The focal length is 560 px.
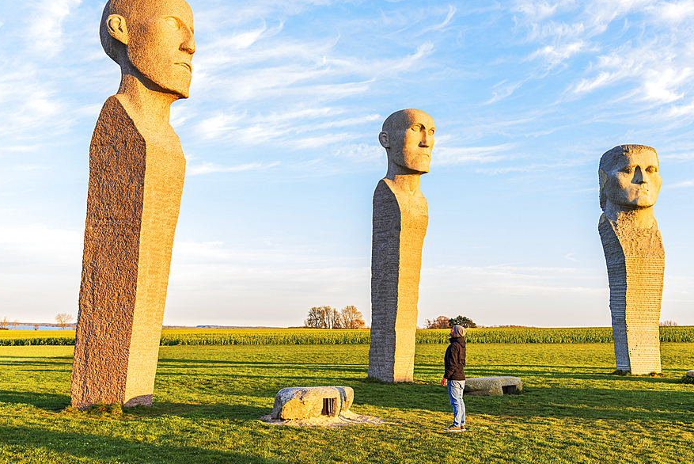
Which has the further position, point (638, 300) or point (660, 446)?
point (638, 300)

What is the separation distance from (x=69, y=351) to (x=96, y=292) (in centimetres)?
2724

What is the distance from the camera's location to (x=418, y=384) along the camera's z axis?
14.2 metres

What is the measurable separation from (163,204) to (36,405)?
14.4 feet

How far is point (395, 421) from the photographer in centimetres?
902

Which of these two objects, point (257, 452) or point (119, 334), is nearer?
point (257, 452)

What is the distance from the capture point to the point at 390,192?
14605 millimetres

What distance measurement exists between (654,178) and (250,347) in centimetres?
2645

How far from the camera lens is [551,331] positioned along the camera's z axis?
43162 millimetres

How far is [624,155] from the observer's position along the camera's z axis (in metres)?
16.6

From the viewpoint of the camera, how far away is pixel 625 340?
1648cm

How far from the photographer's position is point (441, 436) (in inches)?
309

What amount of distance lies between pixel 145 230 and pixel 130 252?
45cm

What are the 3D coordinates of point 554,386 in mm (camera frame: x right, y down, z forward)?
(5225, 3876, 13977)

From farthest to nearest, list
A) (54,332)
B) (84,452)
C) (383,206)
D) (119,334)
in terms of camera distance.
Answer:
(54,332) > (383,206) > (119,334) > (84,452)

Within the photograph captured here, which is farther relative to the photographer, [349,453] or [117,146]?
[117,146]

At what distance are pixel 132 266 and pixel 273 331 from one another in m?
41.4

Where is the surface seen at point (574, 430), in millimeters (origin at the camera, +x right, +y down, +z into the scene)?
(3473, 3019, 8457)

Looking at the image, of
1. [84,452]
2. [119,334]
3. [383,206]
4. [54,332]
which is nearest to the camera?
[84,452]

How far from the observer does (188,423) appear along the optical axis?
8.64 metres

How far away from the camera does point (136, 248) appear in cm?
954

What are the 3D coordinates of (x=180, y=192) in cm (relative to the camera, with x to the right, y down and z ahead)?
(-302, -73, 1021)

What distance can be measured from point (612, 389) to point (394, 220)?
6.73 meters
